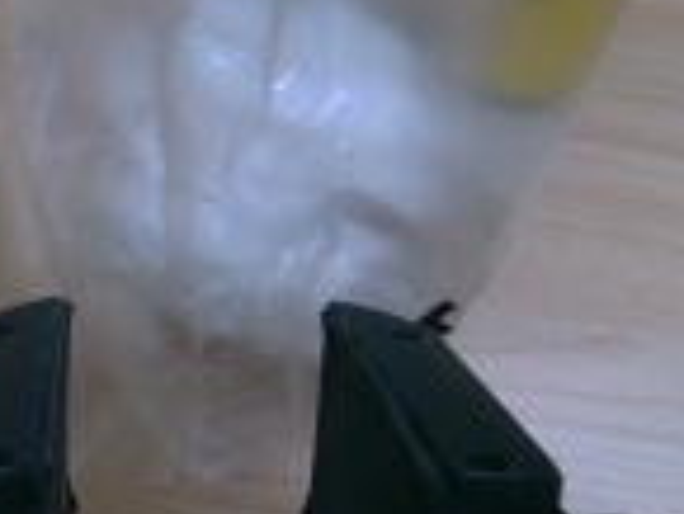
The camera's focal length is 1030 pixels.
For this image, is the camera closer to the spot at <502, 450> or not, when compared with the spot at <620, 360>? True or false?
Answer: True
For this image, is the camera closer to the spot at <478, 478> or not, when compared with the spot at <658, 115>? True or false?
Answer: True
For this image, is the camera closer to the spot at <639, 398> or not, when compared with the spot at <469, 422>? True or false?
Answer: False
